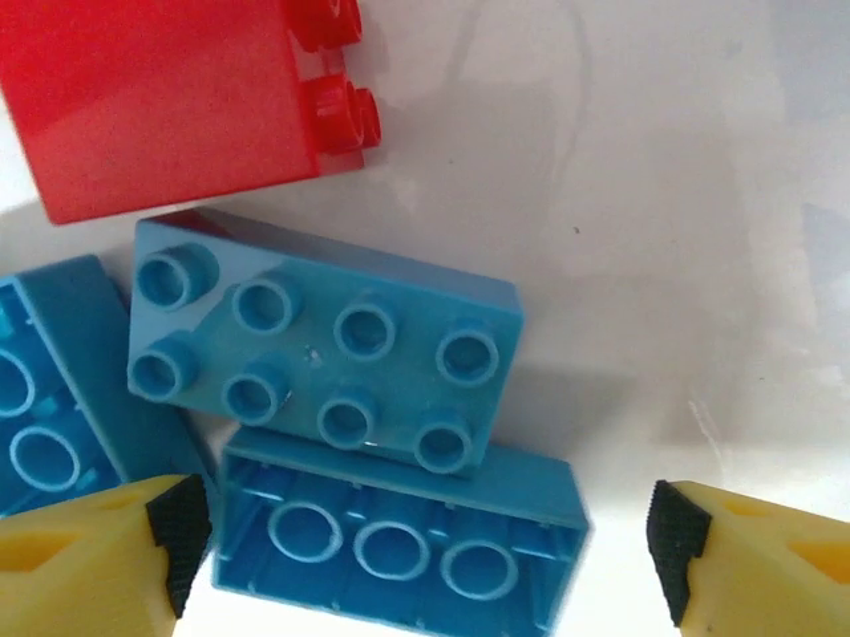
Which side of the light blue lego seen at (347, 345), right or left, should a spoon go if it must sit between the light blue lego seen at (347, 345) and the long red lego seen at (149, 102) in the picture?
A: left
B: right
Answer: A
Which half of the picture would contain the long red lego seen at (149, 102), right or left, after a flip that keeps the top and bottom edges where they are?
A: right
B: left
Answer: A
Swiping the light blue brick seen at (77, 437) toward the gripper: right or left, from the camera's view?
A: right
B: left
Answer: A
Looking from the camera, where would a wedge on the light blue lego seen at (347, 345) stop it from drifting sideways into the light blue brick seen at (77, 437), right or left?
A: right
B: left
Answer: B
